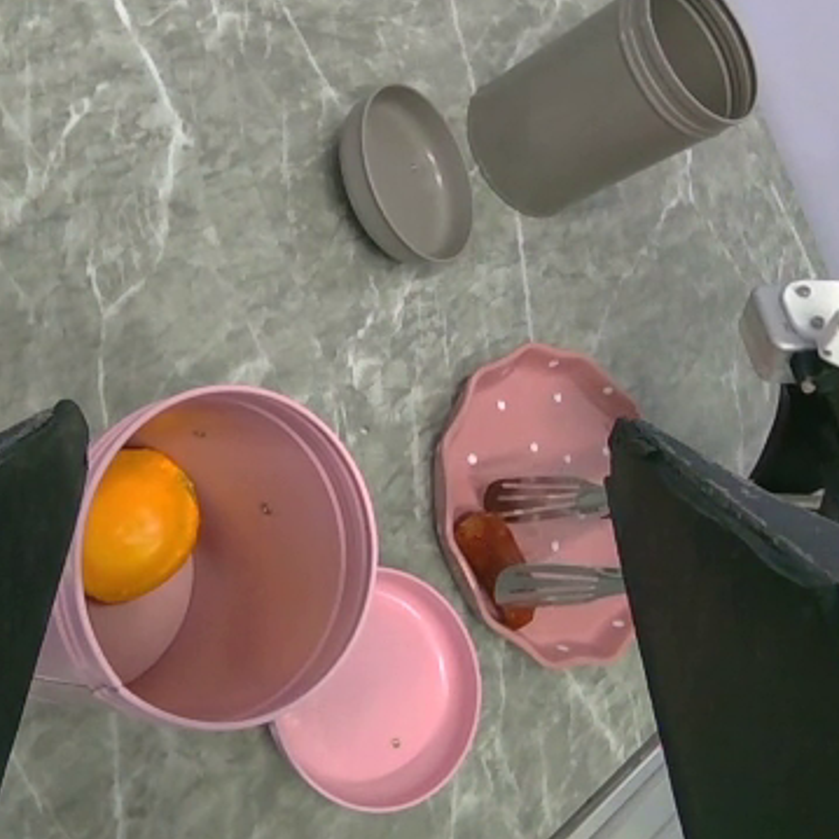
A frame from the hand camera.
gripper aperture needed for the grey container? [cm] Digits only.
9.3
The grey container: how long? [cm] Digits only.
18.4
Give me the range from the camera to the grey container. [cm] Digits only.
51.6
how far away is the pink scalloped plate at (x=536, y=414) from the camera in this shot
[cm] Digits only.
58.4
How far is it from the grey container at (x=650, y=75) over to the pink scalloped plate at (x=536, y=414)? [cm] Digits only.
21.6
